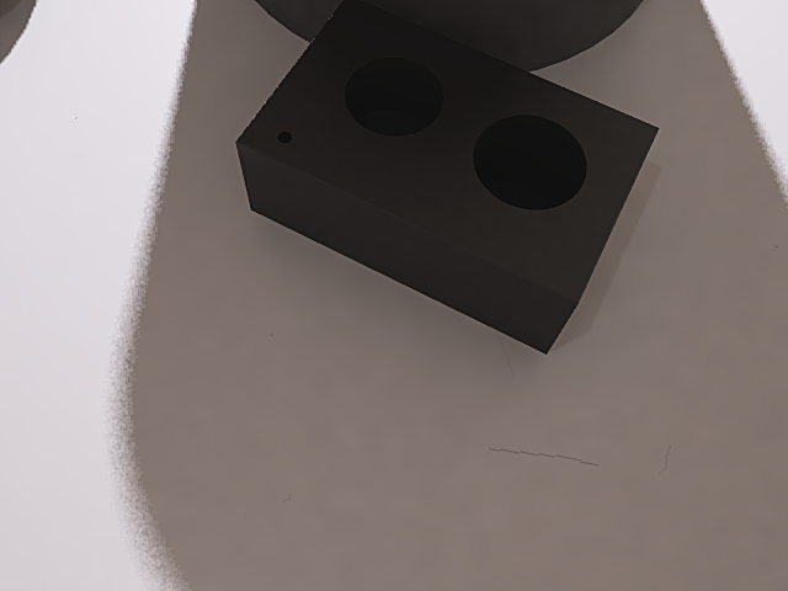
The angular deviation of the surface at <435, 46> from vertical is 90 degrees.
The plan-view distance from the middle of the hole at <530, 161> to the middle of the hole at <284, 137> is 0.075 m.
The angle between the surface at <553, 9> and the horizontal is 89 degrees.
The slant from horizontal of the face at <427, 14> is 90 degrees.
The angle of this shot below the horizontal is 65 degrees.
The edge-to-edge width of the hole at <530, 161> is 0.035 m.
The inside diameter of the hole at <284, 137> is 0.004 m.
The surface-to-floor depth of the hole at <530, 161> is 0.037 m.
